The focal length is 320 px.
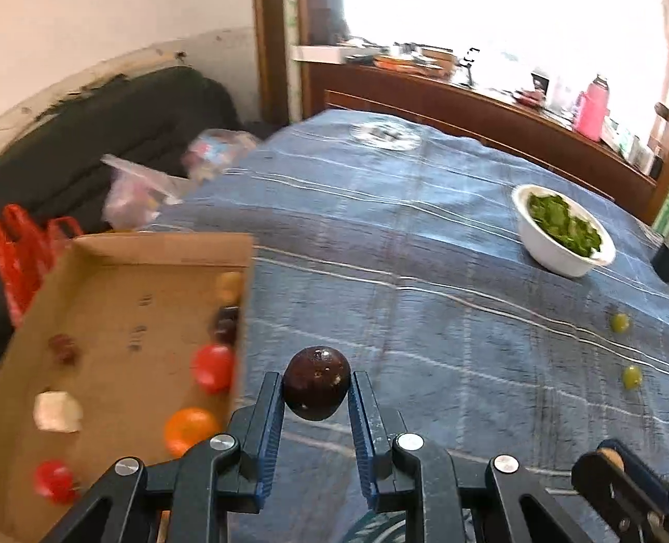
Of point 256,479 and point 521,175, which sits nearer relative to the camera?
point 256,479

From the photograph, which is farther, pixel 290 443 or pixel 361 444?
pixel 290 443

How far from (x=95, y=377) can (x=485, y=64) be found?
1190 millimetres

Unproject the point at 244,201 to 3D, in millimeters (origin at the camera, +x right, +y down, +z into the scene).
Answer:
(-109, -87, 375)

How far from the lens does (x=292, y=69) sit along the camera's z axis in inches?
48.61

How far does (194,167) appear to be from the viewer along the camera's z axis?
90.4cm

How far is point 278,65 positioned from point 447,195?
1182 millimetres

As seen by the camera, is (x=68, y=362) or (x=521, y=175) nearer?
(x=68, y=362)

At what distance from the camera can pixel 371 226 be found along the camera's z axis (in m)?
0.33

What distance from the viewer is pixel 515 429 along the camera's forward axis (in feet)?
0.63

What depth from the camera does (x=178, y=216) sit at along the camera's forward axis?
0.36 meters

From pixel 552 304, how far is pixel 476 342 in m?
0.12

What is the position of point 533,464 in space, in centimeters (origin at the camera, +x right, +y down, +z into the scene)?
(15.1, 13.7, 17.0)

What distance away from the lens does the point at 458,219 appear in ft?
1.25

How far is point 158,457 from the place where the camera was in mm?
162

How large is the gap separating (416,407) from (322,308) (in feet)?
0.38

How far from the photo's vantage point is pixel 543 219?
1.060 feet

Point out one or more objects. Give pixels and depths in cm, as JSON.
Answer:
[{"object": "dark purple round fruit", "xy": [315, 383], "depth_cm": 10.7}, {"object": "cardboard box", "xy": [123, 291], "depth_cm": 25.9}]
